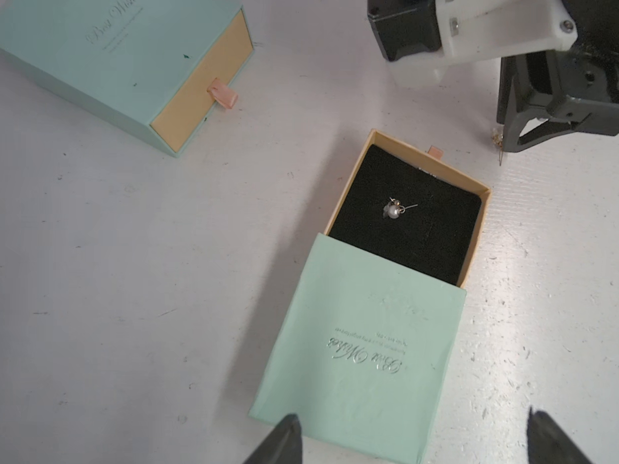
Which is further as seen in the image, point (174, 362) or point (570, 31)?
point (174, 362)

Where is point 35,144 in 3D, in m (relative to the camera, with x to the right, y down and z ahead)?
(-0.152, -0.048, 0.231)

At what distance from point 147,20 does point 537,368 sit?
30.9 cm

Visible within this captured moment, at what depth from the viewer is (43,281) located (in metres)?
0.217

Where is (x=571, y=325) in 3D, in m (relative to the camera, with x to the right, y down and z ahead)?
(0.184, 0.063, 0.204)

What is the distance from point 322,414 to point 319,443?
3.5 cm

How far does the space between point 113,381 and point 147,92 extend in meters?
0.143

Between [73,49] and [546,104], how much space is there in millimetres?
241

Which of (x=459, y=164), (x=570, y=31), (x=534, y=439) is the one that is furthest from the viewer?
(x=459, y=164)

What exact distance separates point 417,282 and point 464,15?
5.12 inches

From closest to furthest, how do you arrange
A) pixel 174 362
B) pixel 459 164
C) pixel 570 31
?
pixel 570 31 < pixel 174 362 < pixel 459 164

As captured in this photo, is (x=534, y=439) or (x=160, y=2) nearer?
(x=534, y=439)

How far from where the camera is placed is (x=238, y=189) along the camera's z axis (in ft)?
0.736

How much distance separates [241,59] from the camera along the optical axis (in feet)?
0.766

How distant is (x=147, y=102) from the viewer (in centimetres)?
19.7

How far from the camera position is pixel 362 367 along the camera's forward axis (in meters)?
0.175

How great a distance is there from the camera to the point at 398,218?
213mm

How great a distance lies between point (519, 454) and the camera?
19.0 cm

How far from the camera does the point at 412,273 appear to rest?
185 mm

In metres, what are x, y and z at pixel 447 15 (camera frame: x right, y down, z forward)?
(0.063, -0.094, 0.140)

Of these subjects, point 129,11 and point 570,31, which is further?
point 129,11

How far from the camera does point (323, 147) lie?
0.755 ft

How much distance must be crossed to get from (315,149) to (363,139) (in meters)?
0.034
